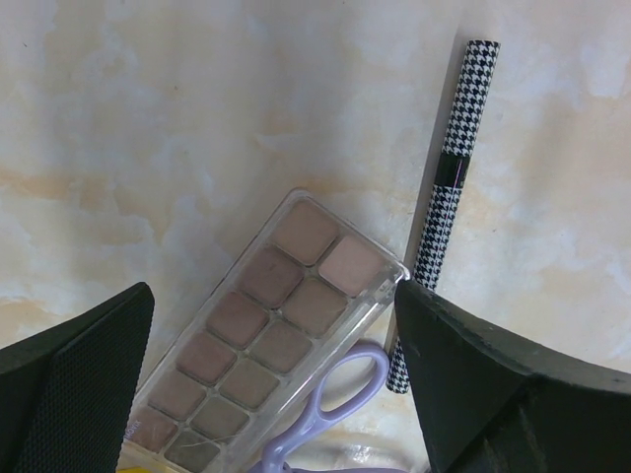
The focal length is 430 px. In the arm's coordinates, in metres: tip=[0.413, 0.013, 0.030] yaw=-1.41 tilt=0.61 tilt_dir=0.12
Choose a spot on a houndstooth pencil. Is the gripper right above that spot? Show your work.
Houndstooth pencil: at (452, 187)
Where the gripper would land: (272, 283)
Offset right in the picture ≈ 0.061 m
Offset up in the picture ≈ 0.037 m
Picture right, in the arm's axes = (cos(yaw), sin(yaw)) = (cos(-1.41), sin(-1.41)) = (0.160, -0.987)
Picture up, in the arm's axes = (-sin(yaw), cos(yaw)) = (0.987, 0.160)
Move = offset right × picture right + offset up × picture up = 0.061 × (0.160, -0.987) + 0.037 × (0.987, 0.160) = (0.046, -0.054) m
Goal = tip + move = (0.413, 0.013) + (0.046, -0.054) = (0.459, -0.041) m
Distance to move = √(0.046² + (-0.054)²) = 0.071 m
Lined up (within 0.02 m)? 0.071 ≥ 0.02, so no
